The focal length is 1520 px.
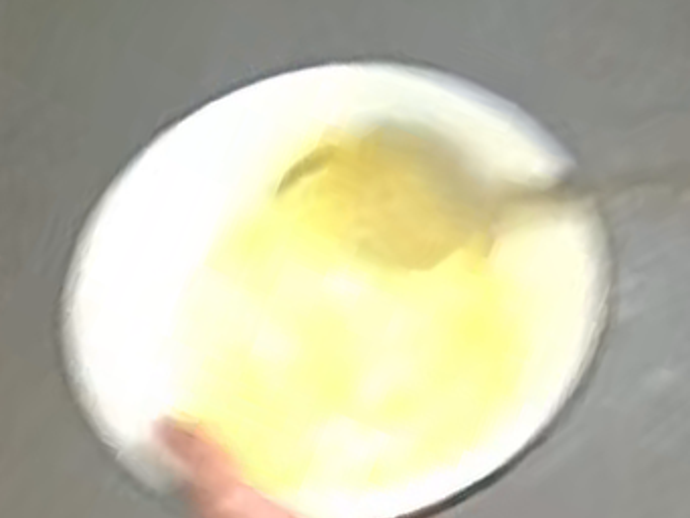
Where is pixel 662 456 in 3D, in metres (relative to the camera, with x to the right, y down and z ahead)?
(0.309, 0.192, 1.468)

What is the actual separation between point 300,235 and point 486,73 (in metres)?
1.493

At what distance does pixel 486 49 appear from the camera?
6.899 feet

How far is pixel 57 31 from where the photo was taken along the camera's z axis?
6.711ft

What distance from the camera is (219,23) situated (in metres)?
2.099

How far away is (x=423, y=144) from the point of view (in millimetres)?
663

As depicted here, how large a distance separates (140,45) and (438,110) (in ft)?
4.922

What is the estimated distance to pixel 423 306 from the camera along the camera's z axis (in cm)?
66.3

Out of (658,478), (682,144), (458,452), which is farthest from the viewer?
(682,144)

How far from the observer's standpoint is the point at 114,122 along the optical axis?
215.6 centimetres

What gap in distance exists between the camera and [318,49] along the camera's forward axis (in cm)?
212.4

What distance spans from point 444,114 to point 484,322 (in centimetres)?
9.1

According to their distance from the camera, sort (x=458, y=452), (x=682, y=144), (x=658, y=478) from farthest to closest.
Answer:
(x=682, y=144)
(x=658, y=478)
(x=458, y=452)

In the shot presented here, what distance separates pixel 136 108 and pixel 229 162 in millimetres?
1518

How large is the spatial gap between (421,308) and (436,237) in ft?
0.107

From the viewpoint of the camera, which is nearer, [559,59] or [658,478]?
[658,478]

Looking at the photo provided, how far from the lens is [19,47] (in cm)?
200.9

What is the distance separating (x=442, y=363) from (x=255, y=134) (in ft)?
0.430

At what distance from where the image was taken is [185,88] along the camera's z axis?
2.155 m

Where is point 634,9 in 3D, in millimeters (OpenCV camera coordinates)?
(376, -325, 1953)

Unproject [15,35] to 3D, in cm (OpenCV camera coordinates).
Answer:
(-42.8, -29.1, 200.2)

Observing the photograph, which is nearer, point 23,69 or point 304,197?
point 304,197
